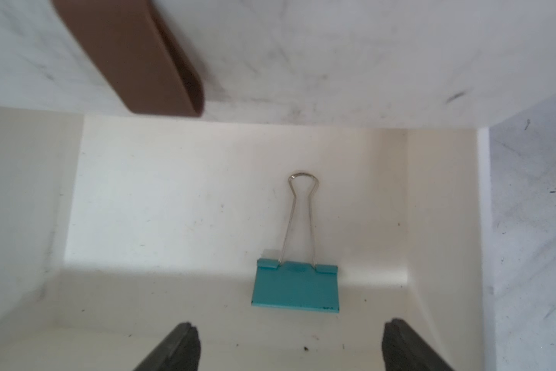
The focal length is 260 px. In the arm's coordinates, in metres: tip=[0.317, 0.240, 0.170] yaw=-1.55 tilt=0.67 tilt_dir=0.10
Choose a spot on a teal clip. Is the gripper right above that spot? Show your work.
Teal clip: pixel (295, 287)
Where the gripper would land: (295, 301)
Gap right in the image ≈ 0.000 m
Gap up in the image ≈ 0.007 m
Image right, in the arm's axes = (cos(yaw), sin(yaw)) = (cos(-1.55), sin(-1.55)) = (0.021, -1.000)
Image up, in the arm's axes = (-sin(yaw), cos(yaw)) = (1.000, 0.021)
Move = gap right * image right + gap up * image up = 0.000 * (0.021, -1.000) + 0.007 * (1.000, 0.021) = (0.007, 0.000) m
Target = tip + move = (0.317, 0.240) + (0.007, 0.000) = (0.324, 0.240) m
Distance to move = sqrt(0.007^2 + 0.000^2) = 0.007 m
Lined up (within 0.02 m)? 0.007 < 0.02, so yes
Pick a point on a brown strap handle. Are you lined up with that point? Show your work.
Brown strap handle: pixel (128, 49)
Where the gripper would land: (295, 301)
Gap right in the image ≈ -0.036 m
Gap up in the image ≈ 0.072 m
Image right, in the arm's axes = (cos(yaw), sin(yaw)) = (cos(-1.55), sin(-1.55)) = (0.021, -1.000)
Image up, in the arm's axes = (-sin(yaw), cos(yaw)) = (1.000, 0.021)
Move = gap right * image right + gap up * image up = -0.036 * (0.021, -1.000) + 0.072 * (1.000, 0.021) = (0.071, 0.038) m
Target = tip + move = (0.317, 0.240) + (0.071, 0.038) = (0.388, 0.278) m
Distance to move = sqrt(0.071^2 + 0.038^2) = 0.081 m
Lined up (within 0.02 m)? 0.081 >= 0.02, so no
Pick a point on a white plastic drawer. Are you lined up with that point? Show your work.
White plastic drawer: pixel (24, 201)
Where the gripper would land: (295, 301)
Gap right in the image ≈ -0.152 m
Gap up in the image ≈ 0.051 m
Image right, in the arm's axes = (cos(yaw), sin(yaw)) = (cos(-1.55), sin(-1.55)) = (0.021, -1.000)
Image up, in the arm's axes = (-sin(yaw), cos(yaw)) = (1.000, 0.021)
Move = gap right * image right + gap up * image up = -0.152 * (0.021, -1.000) + 0.051 * (1.000, 0.021) = (0.048, 0.153) m
Target = tip + move = (0.317, 0.240) + (0.048, 0.153) = (0.365, 0.393) m
Distance to move = sqrt(0.048^2 + 0.153^2) = 0.160 m
Lined up (within 0.02 m)? 0.160 >= 0.02, so no
